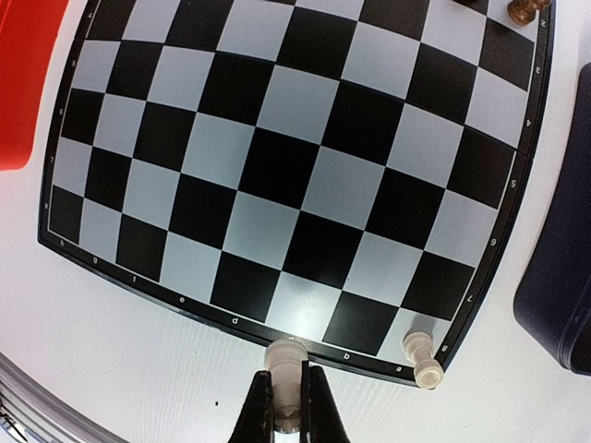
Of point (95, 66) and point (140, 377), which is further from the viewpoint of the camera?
point (140, 377)

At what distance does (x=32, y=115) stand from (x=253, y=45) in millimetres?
176

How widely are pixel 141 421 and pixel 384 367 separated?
20.7 cm

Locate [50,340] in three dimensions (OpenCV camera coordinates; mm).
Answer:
(-212, 105, 214)

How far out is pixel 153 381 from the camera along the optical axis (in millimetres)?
201

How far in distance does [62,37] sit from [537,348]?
15.88 inches

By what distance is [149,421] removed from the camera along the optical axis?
21.3cm

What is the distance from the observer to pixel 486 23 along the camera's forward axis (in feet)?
0.389

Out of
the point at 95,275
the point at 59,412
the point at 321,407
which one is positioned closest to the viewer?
the point at 321,407

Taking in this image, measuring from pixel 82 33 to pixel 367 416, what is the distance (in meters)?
0.313

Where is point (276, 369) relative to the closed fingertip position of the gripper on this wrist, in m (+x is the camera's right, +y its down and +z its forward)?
(-0.004, -0.002, 0.006)

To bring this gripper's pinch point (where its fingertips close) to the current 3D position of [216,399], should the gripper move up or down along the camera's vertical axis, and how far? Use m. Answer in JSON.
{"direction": "down", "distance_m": 0.072}

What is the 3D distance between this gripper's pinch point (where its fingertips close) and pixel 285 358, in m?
0.013

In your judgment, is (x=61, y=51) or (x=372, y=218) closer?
(x=372, y=218)

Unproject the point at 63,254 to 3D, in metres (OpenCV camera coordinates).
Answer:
(-0.150, 0.021, 0.175)

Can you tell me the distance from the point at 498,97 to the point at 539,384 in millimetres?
204

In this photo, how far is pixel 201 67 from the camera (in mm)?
142

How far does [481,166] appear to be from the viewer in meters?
0.133

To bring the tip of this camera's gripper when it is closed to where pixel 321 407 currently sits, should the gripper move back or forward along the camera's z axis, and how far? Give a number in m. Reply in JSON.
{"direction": "back", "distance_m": 0.024}

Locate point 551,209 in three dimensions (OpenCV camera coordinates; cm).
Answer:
(15.3, -0.8, 14.1)

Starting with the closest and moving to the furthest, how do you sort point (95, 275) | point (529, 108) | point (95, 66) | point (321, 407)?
point (321, 407) < point (529, 108) < point (95, 66) < point (95, 275)

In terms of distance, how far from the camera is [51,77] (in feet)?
0.561

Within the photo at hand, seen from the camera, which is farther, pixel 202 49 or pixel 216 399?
pixel 216 399

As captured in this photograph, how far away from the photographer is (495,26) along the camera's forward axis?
0.118m

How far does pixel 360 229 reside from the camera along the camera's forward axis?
146 mm

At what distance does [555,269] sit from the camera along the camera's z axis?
0.127m
